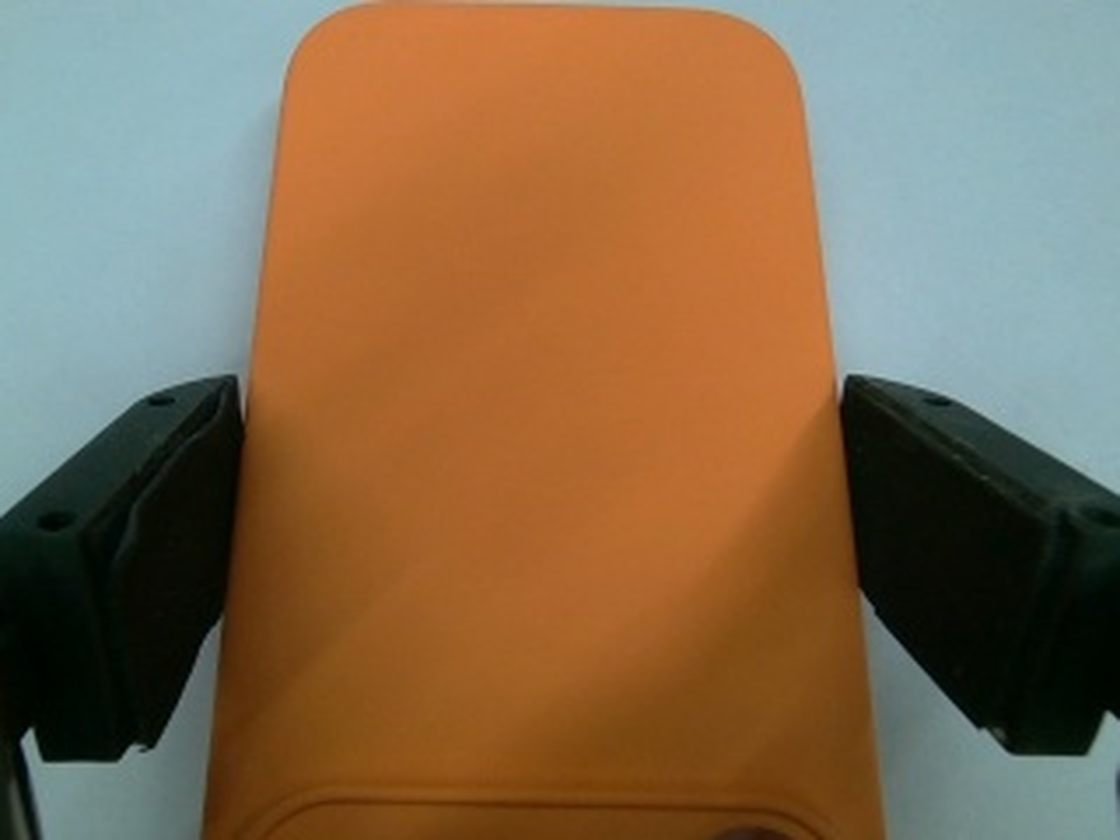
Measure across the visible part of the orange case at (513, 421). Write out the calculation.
True size ~ 6.8 cm
Endpoints: (250, 421), (838, 421)
Size in pixels = 838 - 250 = 588 px
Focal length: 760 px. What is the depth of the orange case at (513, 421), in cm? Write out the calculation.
Depth = focal length * true size / size in pixels = 760 * 6.8 / 588 = 8.8 cm
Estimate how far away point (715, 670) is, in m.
0.080
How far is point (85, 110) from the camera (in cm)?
12.7
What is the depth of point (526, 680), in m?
0.080
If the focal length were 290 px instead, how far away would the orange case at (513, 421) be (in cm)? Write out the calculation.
Depth = focal length * true size / size in pixels = 290 * 6.8 / 588 = 3.4 cm
